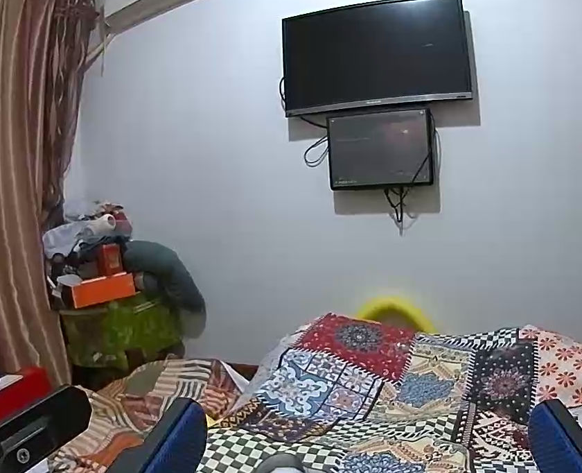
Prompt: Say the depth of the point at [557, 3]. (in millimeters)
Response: 1260 mm

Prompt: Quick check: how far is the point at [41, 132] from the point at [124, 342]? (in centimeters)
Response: 124.3 cm

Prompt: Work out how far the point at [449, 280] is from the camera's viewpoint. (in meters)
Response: 1.567 m

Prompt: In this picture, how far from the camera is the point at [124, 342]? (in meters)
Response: 1.700 m

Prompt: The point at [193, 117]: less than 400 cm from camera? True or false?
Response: True

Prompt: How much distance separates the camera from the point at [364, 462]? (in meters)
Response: 0.491 m

